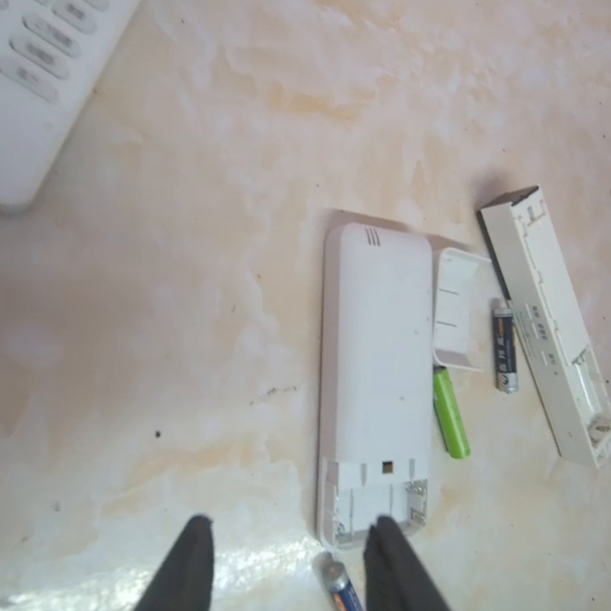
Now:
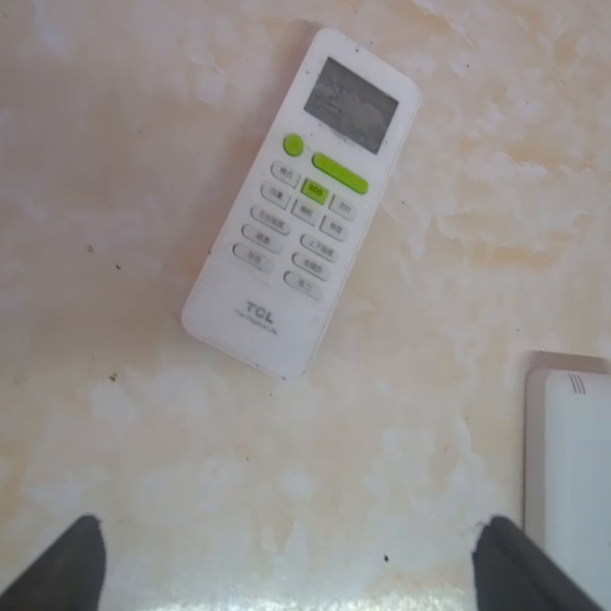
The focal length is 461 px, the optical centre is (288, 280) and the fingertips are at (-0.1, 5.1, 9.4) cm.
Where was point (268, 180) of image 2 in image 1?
out of view
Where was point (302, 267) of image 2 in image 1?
[24, 54]
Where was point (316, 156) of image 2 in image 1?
out of view
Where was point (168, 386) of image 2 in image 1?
out of view
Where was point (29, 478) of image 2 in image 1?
out of view
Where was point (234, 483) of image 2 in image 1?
out of view
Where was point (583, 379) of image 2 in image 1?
[378, 233]
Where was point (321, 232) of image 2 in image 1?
[54, 15]
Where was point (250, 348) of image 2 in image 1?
out of view
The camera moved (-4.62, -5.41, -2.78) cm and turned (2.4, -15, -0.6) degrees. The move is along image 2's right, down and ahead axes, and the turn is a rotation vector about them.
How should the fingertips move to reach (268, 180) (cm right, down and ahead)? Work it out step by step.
In image 1: out of view, so can't triangulate
Depth by eye ≈ 18.9 cm
Right of the camera ≈ -0.9 cm
Down from the camera ≈ -3.8 cm
From the fingertips = (right, down, depth) − fingertips = (-0.9, -3.8, 18.9) − (-0.1, 5.1, 9.4) = (-0.8, -8.9, 9.5) cm
Is that point where the fingertips would close? no
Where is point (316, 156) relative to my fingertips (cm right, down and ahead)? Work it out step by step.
In image 1: out of view, so can't triangulate
Depth by eye ≈ 19.5 cm
Right of the camera ≈ 1.2 cm
Down from the camera ≈ -4.9 cm
From the fingertips = (right, down, depth) − fingertips = (1.2, -4.9, 19.5) − (-0.1, 5.1, 9.4) = (1.3, -10.0, 10.1) cm
Is that point where the fingertips would close? no
